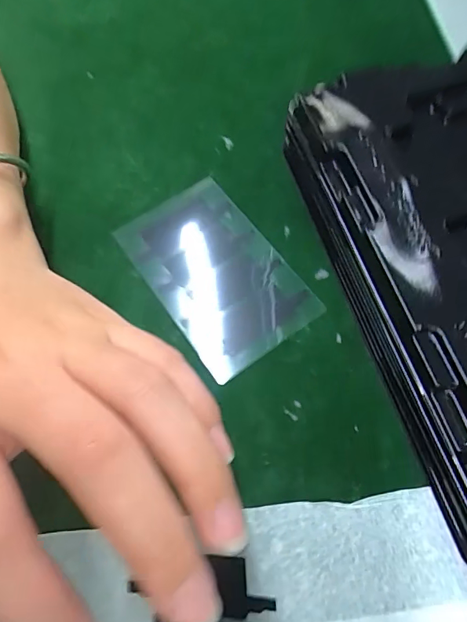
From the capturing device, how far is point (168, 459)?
10.7cm

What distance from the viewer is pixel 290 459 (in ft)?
0.61

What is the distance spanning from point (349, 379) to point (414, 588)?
0.264 feet

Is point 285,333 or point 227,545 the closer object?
point 227,545

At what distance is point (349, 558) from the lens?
17.0 cm

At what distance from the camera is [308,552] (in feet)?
0.56

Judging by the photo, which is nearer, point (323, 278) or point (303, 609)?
point (303, 609)

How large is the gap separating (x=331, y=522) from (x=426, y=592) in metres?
0.04

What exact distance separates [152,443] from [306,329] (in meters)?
0.12

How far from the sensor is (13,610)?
0.10 meters

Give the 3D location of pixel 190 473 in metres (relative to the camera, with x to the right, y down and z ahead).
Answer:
(-0.010, 0.039, 0.110)

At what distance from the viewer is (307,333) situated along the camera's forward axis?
0.21 meters

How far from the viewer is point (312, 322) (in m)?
0.21

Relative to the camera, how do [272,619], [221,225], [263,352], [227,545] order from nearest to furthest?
[227,545], [272,619], [263,352], [221,225]

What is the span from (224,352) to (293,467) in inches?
2.23

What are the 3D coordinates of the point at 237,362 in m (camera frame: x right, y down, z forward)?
(0.002, 0.023, 0.200)

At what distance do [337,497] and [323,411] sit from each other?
0.112 ft

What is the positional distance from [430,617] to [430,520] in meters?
0.03

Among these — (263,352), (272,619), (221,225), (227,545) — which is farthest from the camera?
(221,225)

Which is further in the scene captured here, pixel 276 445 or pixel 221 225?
pixel 221 225

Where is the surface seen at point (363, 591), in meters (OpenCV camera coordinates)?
(0.048, 0.103, 0.166)

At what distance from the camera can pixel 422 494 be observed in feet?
0.58

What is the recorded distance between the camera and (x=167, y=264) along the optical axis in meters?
0.22
